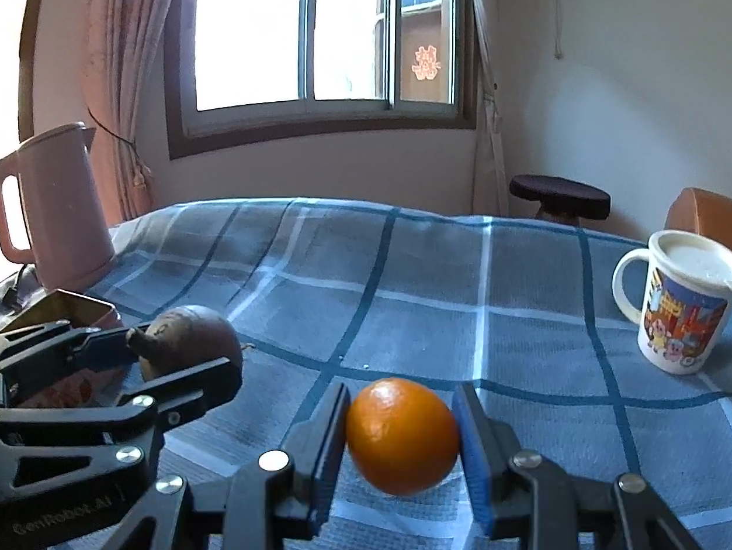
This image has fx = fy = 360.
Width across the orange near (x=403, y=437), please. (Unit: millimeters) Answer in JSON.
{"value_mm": 32}

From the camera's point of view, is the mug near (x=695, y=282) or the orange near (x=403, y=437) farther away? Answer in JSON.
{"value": "mug"}

